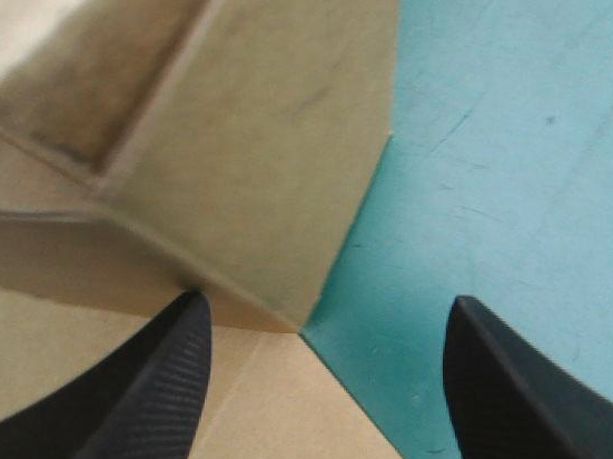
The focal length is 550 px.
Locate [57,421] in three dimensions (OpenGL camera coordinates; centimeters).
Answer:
(-3.2, -2.5, -7.4)

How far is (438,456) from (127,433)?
19.1cm

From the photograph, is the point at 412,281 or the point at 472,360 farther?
the point at 412,281

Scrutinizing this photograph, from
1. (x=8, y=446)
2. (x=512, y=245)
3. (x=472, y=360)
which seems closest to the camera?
(x=8, y=446)

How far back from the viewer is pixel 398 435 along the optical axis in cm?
24.2

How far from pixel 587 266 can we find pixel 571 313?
0.072ft

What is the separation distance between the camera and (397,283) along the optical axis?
25.0cm

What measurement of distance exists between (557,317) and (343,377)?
0.10m

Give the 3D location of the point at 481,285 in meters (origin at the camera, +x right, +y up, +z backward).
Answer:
(0.077, -0.024, -0.244)

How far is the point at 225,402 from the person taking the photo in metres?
0.25

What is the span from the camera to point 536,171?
0.25 m

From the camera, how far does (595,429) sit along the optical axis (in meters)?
0.07

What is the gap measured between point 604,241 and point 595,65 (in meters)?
0.08

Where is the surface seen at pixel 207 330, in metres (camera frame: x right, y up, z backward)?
(-0.021, -0.021, -0.120)

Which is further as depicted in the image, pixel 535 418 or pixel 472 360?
pixel 472 360

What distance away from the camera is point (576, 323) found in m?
0.24

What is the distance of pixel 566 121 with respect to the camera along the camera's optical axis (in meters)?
0.25

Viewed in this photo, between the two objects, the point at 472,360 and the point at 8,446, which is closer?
the point at 8,446

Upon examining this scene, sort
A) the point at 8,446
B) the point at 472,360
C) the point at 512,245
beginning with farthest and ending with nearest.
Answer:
1. the point at 512,245
2. the point at 472,360
3. the point at 8,446

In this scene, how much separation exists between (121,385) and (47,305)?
211mm

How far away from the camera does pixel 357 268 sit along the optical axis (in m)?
0.25

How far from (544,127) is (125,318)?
0.701 ft

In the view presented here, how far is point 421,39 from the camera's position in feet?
0.86
